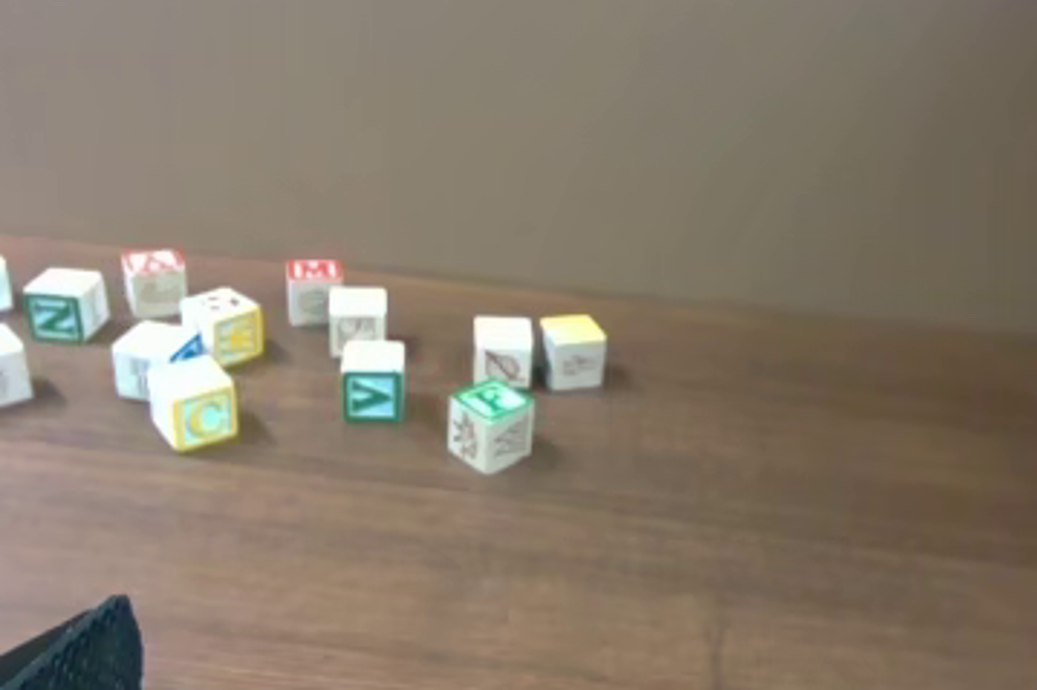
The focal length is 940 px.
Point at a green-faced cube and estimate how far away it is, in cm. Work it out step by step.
Pixel: (489, 417)
Endpoints: (491, 382), (491, 472)
Span in pixels = 472 - 382 = 90 px
Real span: about 4.2 cm
Depth = focal length * real span / span in pixels = 940 * 4.2 / 90 = 43.9 cm
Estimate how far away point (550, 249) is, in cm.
63.2
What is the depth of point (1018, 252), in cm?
62.6
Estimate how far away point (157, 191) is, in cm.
61.9
